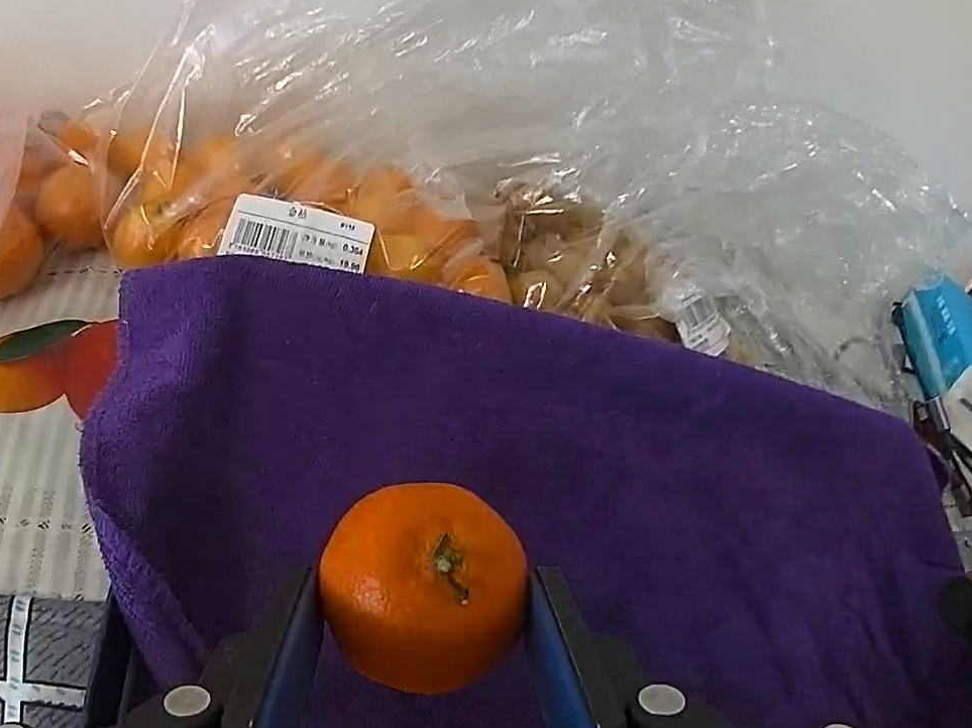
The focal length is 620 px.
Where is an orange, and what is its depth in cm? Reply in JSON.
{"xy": [423, 573], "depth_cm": 10.4}
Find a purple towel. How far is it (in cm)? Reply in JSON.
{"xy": [754, 527], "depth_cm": 22.3}
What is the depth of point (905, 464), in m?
0.24
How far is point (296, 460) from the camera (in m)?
0.19
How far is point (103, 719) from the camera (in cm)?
11.3
